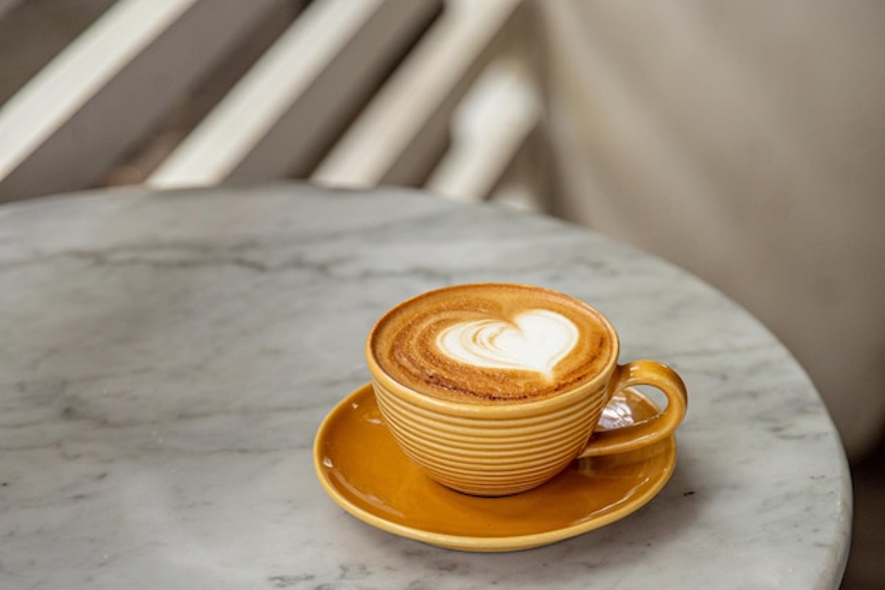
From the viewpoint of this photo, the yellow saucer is 60.2 centimeters away.
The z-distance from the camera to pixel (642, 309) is 78.8 centimeters.
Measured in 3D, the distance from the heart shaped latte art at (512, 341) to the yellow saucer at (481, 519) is 7.5 centimeters.
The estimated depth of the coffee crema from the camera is 61.9 centimeters.
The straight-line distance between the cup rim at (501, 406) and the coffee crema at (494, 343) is 5.5 centimeters.
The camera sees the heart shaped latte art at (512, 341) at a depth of 62.0 centimeters.
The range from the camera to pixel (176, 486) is 64.4 centimeters.
